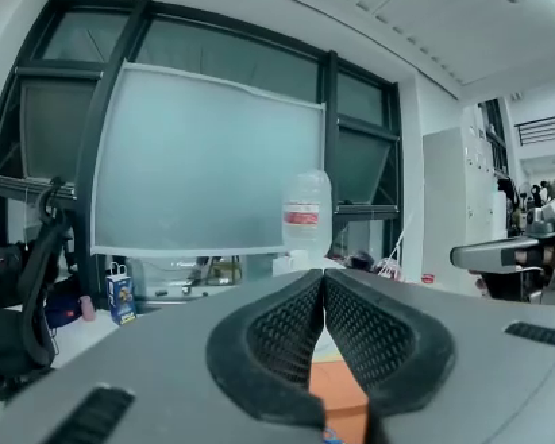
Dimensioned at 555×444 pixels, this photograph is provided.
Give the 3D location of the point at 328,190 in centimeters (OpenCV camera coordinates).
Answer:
(26.0, -15.4, 101.2)

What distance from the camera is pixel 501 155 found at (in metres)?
3.741

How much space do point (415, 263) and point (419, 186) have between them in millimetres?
758

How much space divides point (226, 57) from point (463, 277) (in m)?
2.676

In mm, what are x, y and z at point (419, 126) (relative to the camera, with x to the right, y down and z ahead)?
(1399, -911, 1559)

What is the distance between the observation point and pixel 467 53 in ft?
3.736

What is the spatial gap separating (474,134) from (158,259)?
9.608 ft

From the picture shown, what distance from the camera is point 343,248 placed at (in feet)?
7.164

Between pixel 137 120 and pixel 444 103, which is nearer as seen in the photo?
pixel 137 120

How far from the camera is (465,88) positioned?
171.3cm

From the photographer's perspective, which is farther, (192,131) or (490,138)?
(490,138)

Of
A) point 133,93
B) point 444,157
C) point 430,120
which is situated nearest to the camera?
point 133,93

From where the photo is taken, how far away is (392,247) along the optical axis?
198.9 centimetres

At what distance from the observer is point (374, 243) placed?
2.204 meters

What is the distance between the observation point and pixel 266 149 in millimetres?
1452

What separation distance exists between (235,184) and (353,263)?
1.450 meters

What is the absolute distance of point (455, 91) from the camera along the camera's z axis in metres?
1.710

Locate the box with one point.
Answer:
[335,397]
